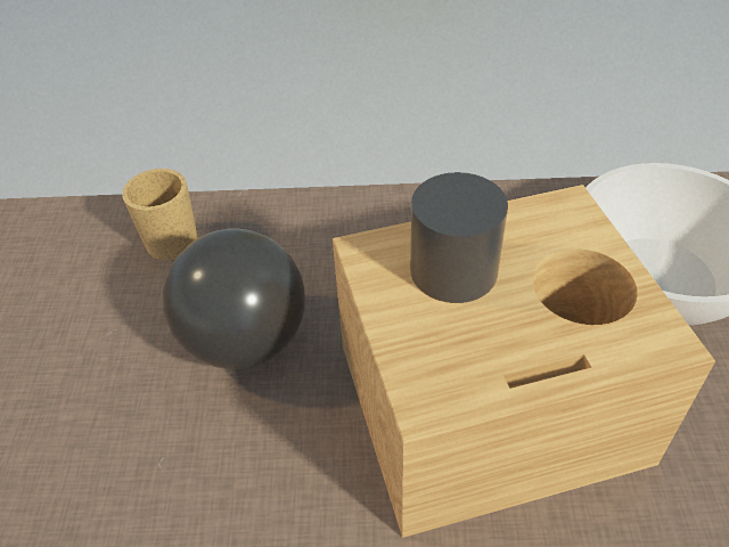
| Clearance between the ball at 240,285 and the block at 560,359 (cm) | 1.7 |
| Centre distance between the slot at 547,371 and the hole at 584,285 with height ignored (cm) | 4.6 |
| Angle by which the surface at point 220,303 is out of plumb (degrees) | 44 |
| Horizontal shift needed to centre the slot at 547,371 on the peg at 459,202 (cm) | 5.8 |
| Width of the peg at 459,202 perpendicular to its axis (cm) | 3.5 |
